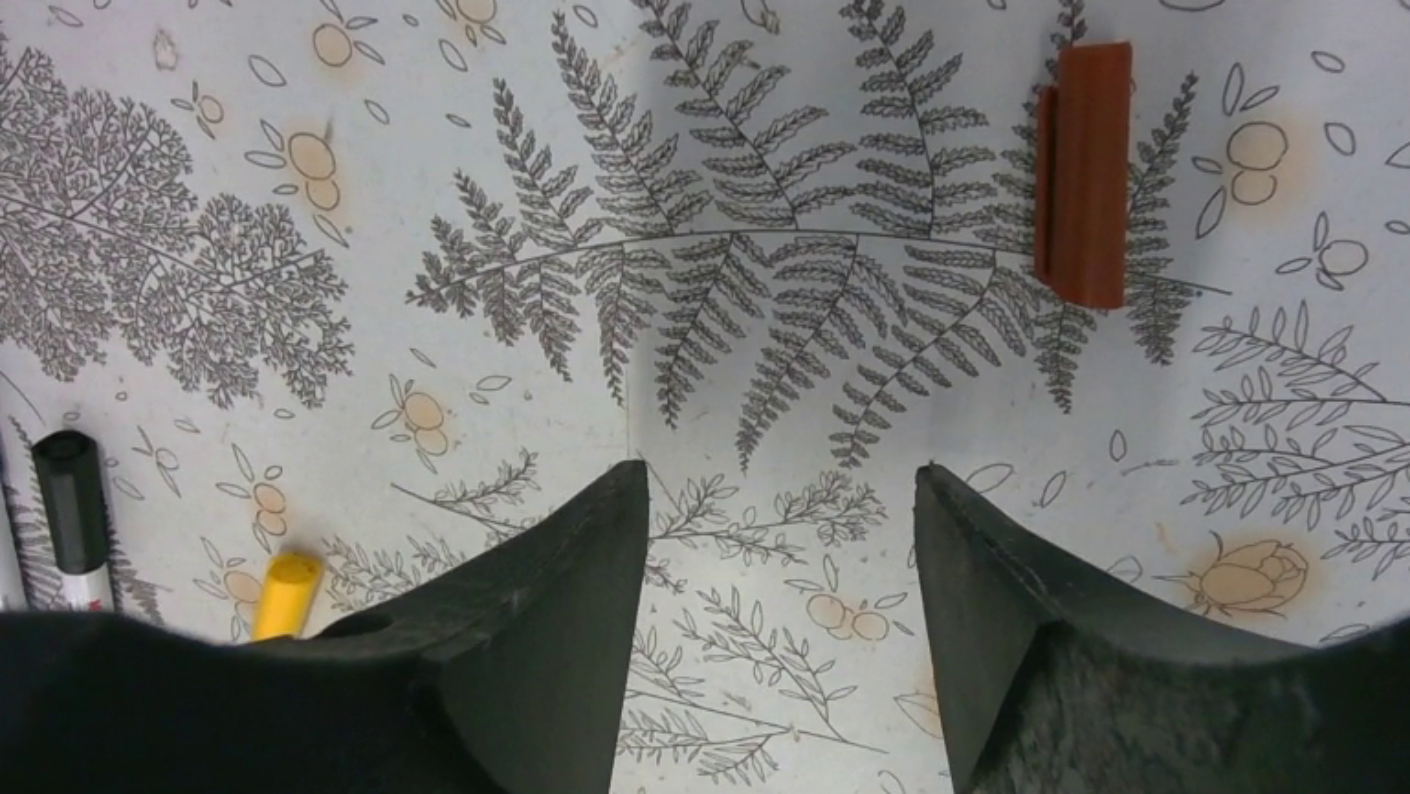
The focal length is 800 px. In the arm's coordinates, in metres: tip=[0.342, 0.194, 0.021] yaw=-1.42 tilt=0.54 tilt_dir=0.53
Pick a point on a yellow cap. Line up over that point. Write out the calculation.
Yellow cap: pixel (294, 573)
Going straight down, the gripper lands at: (800, 435)
Offset right in the image ≈ -0.134 m
Offset up in the image ≈ -0.051 m
Image right, in the arm's axes = (cos(yaw), sin(yaw)) = (cos(-1.42), sin(-1.42)) = (0.150, -0.989)
Image up, in the arm's axes = (-sin(yaw), cos(yaw)) = (0.989, 0.150)
Move = offset right × image right + offset up × image up = -0.134 × (0.150, -0.989) + (-0.051) × (0.989, 0.150) = (-0.071, 0.125) m
Target = tip + move = (0.342, 0.194) + (-0.071, 0.125) = (0.271, 0.319) m
Distance to move = √((-0.071)² + 0.125²) = 0.144 m
Already lined up (within 0.02 m)? 0.144 ≥ 0.02, so no
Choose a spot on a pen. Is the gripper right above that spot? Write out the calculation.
Pen: pixel (66, 466)
Going straight down, the gripper lands at: (800, 435)
Offset right in the image ≈ -0.195 m
Offset up in the image ≈ -0.026 m
Image right, in the arm's axes = (cos(yaw), sin(yaw)) = (cos(-1.42), sin(-1.42)) = (0.150, -0.989)
Image up, in the arm's axes = (-sin(yaw), cos(yaw)) = (0.989, 0.150)
Move = offset right × image right + offset up × image up = -0.195 × (0.150, -0.989) + (-0.026) × (0.989, 0.150) = (-0.055, 0.189) m
Target = tip + move = (0.342, 0.194) + (-0.055, 0.189) = (0.287, 0.383) m
Distance to move = √((-0.055)² + 0.189²) = 0.197 m
Lined up (within 0.02 m)? 0.197 ≥ 0.02, so no
